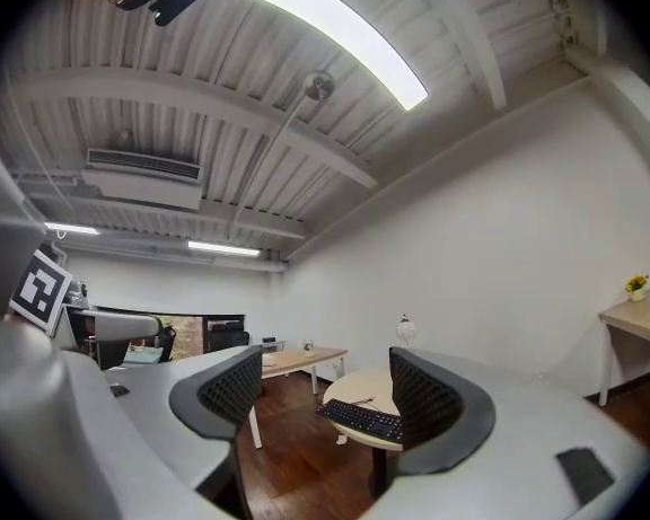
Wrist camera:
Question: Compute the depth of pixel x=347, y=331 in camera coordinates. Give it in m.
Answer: The depth is 2.31 m.

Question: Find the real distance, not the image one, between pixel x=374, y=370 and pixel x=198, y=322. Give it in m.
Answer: It's about 3.81 m.

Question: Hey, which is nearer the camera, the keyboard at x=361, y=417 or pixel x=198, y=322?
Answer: Going with the keyboard at x=361, y=417.

